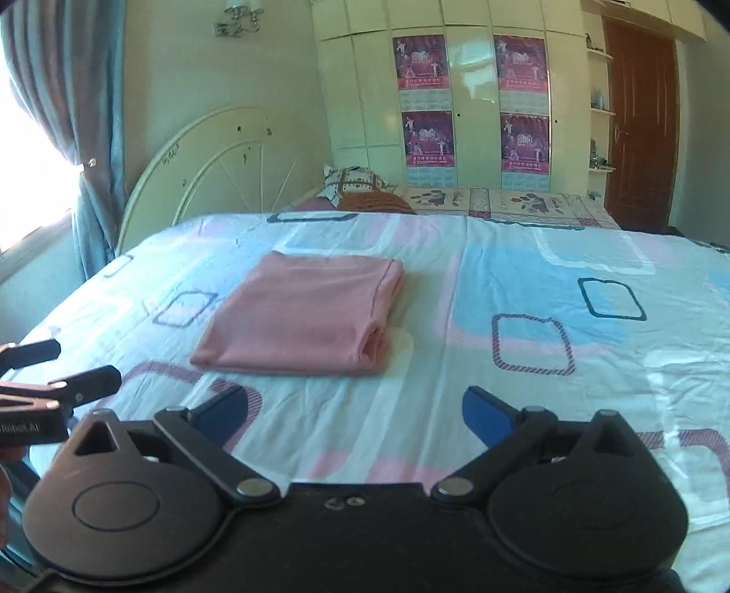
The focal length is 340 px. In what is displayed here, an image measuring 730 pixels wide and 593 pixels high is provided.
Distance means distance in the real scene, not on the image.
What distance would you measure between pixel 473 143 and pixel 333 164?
3.813 feet

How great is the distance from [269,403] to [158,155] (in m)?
1.22

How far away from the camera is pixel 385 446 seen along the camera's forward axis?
30.1 cm

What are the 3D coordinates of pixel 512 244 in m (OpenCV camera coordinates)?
(0.302, -0.131, 0.611)

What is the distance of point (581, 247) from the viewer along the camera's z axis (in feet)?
1.87

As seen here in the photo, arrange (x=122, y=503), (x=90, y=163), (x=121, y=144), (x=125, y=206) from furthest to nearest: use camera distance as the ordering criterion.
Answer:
(x=125, y=206) > (x=121, y=144) > (x=90, y=163) > (x=122, y=503)

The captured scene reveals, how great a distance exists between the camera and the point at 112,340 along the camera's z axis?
1.640ft

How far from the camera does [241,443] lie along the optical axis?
320 millimetres

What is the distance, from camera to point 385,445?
0.990 feet

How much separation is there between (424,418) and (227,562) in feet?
1.00

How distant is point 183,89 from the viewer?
1.15 m

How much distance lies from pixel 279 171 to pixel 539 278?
5.765 ft

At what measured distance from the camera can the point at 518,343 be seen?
0.39 m

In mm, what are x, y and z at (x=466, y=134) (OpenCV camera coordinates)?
(818, -1338, 2236)

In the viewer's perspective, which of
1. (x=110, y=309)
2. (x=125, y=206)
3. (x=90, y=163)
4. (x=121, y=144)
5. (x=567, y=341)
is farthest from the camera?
(x=125, y=206)

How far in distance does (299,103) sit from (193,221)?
1.61 meters

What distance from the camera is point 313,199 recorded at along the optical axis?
1868 millimetres

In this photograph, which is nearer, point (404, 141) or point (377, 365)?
point (377, 365)

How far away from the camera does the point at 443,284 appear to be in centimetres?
52.2

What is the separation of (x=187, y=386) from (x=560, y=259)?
64.5 centimetres

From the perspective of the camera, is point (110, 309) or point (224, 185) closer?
point (110, 309)

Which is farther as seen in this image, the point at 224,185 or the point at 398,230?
the point at 224,185

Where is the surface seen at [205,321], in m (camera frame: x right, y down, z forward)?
(-0.251, 0.018, 0.516)
